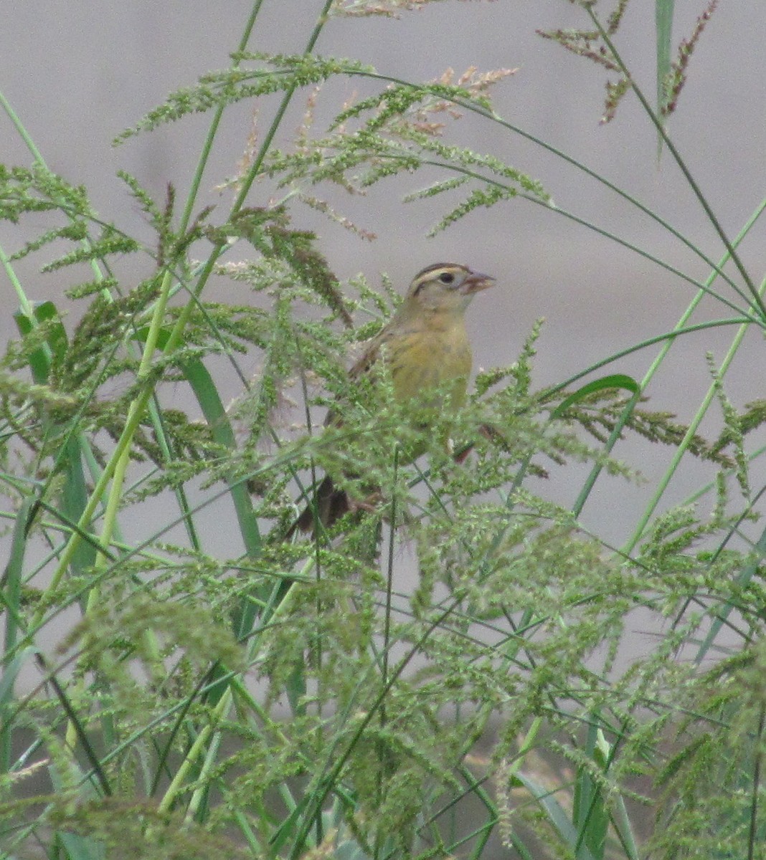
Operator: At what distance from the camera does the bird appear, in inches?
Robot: 39.3 in
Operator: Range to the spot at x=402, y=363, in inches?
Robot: 39.4 in
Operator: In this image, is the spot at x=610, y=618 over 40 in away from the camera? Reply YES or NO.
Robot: NO
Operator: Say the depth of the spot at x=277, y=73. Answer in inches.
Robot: 24.2 in
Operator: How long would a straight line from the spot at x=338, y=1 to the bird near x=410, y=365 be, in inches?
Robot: 14.6 in
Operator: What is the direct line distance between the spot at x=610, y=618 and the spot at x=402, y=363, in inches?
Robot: 18.1 in
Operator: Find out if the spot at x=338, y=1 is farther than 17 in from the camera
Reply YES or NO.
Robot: YES
